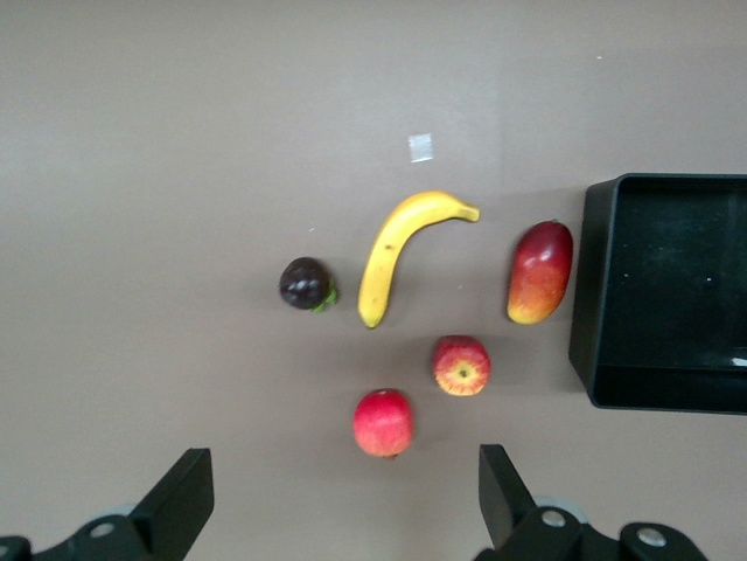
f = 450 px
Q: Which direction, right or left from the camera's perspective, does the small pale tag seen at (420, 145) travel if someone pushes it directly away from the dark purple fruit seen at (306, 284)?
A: right
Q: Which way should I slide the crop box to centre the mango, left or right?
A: right
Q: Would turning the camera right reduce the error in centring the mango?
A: yes
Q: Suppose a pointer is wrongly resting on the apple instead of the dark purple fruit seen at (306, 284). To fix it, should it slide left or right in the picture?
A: left
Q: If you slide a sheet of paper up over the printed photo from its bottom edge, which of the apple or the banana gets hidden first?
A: the apple
